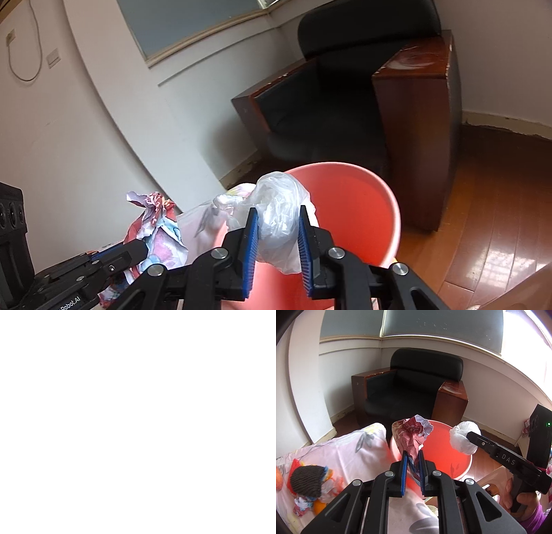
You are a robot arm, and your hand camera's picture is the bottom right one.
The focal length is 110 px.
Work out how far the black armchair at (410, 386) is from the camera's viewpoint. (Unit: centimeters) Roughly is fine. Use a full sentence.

The black armchair at (410, 386) has a depth from the camera of 103 centimetres.

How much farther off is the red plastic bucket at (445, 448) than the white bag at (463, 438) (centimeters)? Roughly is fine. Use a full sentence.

The distance from the camera to the red plastic bucket at (445, 448) minus the distance to the white bag at (463, 438) comes out to 20 centimetres.

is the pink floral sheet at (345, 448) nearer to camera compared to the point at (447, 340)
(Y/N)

Y.

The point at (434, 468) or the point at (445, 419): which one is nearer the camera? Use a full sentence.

Of the point at (434, 468) and the point at (445, 419), the camera is closer to the point at (434, 468).

